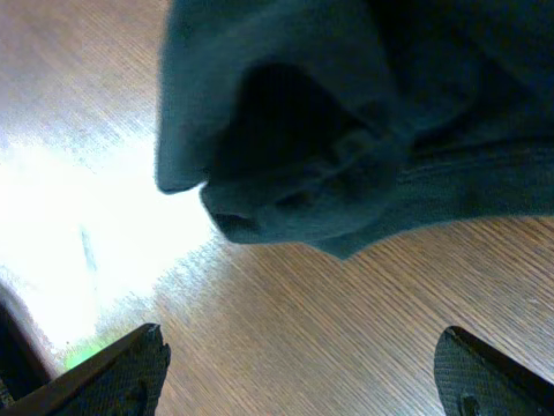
<question>So how far away from us is pixel (x=492, y=265) in this picture in mm? Digits only.</question>
<answer>120</answer>
<question>the depth at pixel (x=543, y=328) in mm? Digits only.</question>
<answer>113</answer>
<question>How far back from the lens is pixel (x=286, y=36) in mm? Digits only.</question>
<answer>81</answer>
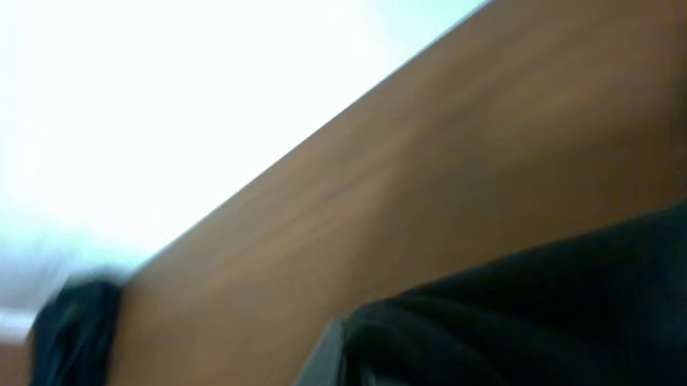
<question>So how far away from us is pixel (x=336, y=192) in this picture in mm? Digits only.</question>
<answer>420</answer>
<question>the depth at pixel (x=322, y=305) in mm? Digits only.</question>
<answer>376</answer>
<question>How far back from the lens is pixel (x=249, y=221) in mm? Digits only.</question>
<answer>532</answer>
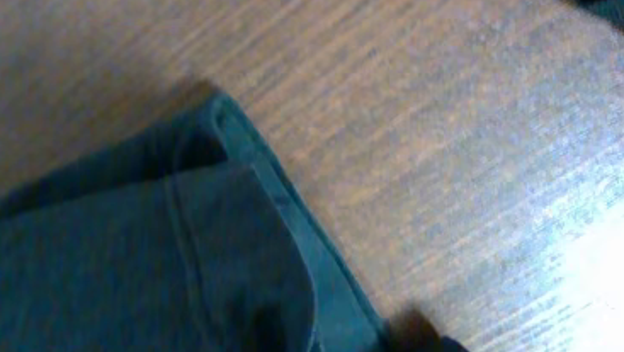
<question>So how far away from us is pixel (x=322, y=199) in this picture in mm? Digits only.</question>
<answer>193</answer>
<question>the depth at pixel (x=614, y=80) in mm? Digits only.</question>
<answer>181</answer>
<question>How far back from the lens is pixel (x=191, y=264) in mm? Digits only.</question>
<answer>182</answer>
